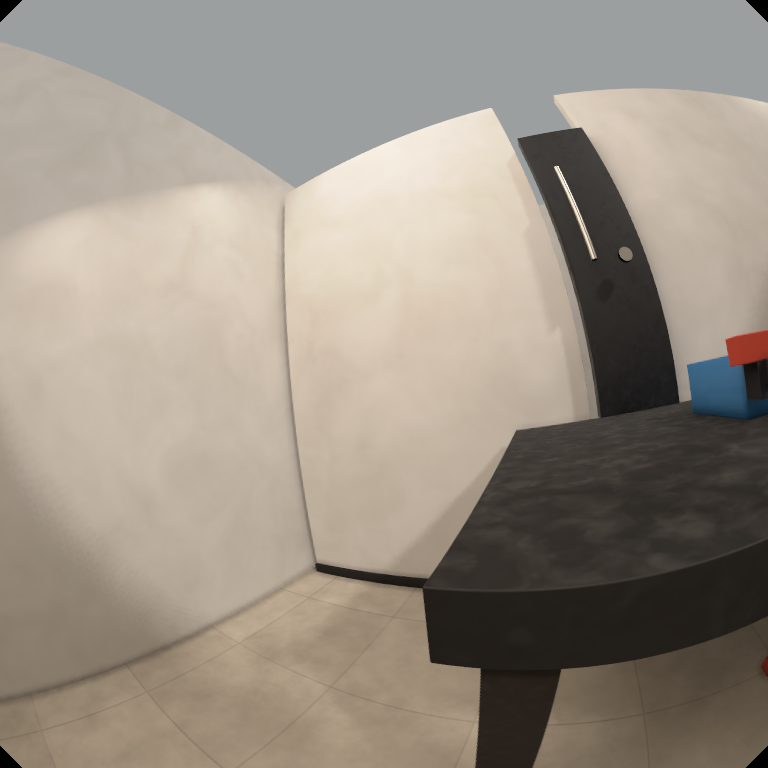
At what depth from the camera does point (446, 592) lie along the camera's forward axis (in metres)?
0.179

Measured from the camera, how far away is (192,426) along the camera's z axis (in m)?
1.143

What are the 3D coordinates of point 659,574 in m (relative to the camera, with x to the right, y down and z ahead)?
(0.168, 0.116, 0.116)

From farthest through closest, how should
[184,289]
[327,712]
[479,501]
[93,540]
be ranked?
[184,289] > [93,540] > [327,712] > [479,501]

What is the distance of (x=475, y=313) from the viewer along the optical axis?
1238 mm

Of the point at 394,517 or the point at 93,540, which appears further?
the point at 394,517

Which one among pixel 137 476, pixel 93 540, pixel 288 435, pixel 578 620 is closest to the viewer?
pixel 578 620

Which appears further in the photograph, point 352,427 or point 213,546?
point 352,427

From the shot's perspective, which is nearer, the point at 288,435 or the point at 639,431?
the point at 639,431

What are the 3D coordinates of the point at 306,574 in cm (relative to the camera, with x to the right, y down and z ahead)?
(-43.0, 105.8, 151.2)

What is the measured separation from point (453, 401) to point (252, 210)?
156.5 cm

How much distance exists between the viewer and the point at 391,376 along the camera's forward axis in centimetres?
140.0

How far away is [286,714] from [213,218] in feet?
6.753

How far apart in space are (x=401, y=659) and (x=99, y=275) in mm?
1740

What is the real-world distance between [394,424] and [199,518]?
0.942 m

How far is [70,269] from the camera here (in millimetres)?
686

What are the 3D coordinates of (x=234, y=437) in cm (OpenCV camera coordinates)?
(-68.5, 24.5, 133.3)

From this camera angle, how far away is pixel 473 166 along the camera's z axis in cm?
123.6

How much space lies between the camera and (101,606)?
22.86 inches

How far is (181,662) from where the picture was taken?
663mm

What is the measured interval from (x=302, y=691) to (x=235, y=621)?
554 millimetres

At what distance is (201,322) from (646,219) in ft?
6.559

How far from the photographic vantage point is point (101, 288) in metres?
0.812
